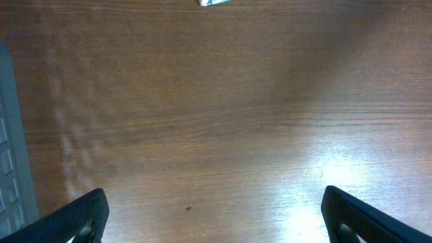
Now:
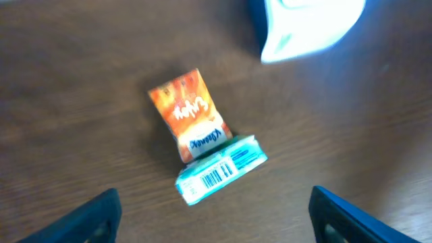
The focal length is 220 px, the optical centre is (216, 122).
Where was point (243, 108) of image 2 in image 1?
out of view
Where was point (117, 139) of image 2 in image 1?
out of view
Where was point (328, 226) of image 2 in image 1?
on the gripper
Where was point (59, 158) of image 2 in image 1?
out of view
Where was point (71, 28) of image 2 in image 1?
out of view
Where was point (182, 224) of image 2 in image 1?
[188, 33]
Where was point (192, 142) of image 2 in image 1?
out of view
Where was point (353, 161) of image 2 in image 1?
[329, 24]
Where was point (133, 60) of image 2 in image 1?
out of view
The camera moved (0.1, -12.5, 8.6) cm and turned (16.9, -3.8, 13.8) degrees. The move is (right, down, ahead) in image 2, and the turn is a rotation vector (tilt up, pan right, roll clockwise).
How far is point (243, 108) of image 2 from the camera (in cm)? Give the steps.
Match in image 1: out of view, so can't triangulate
Depth: about 24.0 cm
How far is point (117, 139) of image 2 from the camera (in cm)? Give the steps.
Match in image 1: out of view, so can't triangulate
Depth: about 23.0 cm
